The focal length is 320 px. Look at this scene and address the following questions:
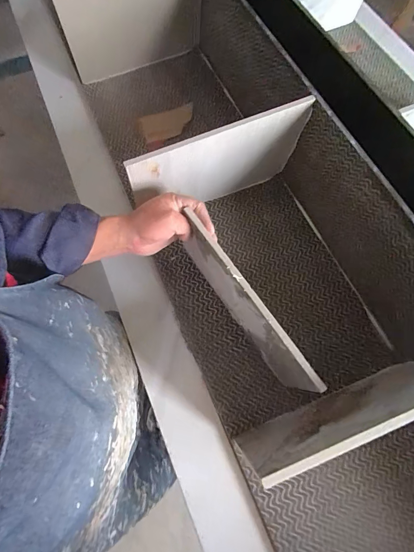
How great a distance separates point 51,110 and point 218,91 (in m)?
0.40

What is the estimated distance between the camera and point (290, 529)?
491 mm

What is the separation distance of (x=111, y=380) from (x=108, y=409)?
4.1 cm

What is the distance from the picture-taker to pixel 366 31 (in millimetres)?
750

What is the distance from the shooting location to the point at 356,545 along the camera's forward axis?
0.50 metres

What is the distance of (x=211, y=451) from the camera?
51.7 cm

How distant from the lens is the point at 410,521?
0.52 meters

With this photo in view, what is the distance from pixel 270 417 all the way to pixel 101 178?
1.778ft

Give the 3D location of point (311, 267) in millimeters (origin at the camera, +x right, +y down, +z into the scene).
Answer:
(178, -19, 591)

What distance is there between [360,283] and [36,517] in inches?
20.63

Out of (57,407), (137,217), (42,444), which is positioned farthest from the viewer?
(137,217)

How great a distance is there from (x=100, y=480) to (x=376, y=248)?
0.45 metres

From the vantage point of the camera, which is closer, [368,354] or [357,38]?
[368,354]

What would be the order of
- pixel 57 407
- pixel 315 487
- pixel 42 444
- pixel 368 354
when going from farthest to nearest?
pixel 368 354
pixel 315 487
pixel 57 407
pixel 42 444

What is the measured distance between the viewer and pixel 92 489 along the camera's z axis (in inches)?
11.96

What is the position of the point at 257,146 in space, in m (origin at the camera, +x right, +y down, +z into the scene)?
(0.078, -0.208, 0.503)

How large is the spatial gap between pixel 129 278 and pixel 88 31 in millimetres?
541

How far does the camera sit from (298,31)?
1.677 feet

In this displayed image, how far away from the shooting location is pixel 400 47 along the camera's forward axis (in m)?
0.76

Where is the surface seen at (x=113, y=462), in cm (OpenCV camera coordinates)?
(-10.0, 19.2, 35.0)

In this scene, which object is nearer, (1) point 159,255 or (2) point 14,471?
(2) point 14,471

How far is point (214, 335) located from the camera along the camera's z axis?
1.803 ft
